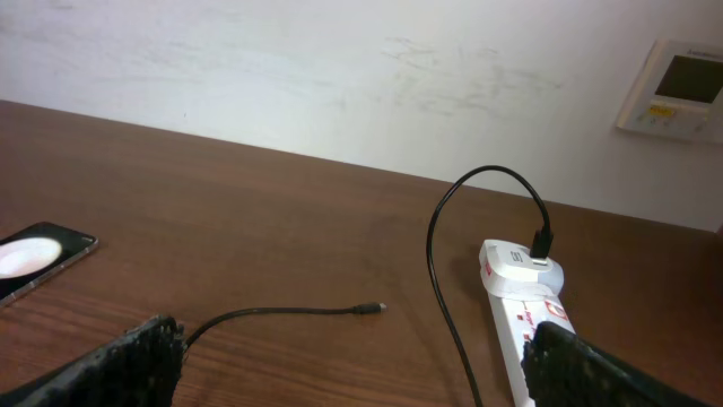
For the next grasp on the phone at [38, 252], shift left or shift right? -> Left.
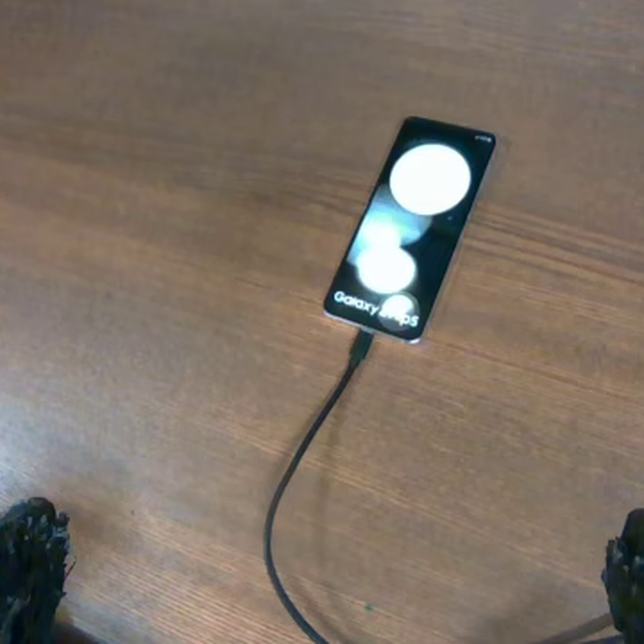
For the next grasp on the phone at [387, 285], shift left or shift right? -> Right.
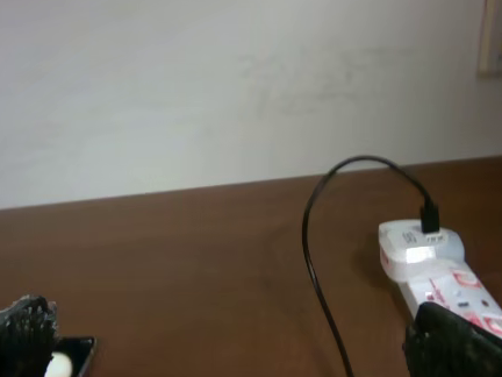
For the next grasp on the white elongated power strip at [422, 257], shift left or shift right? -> Right.
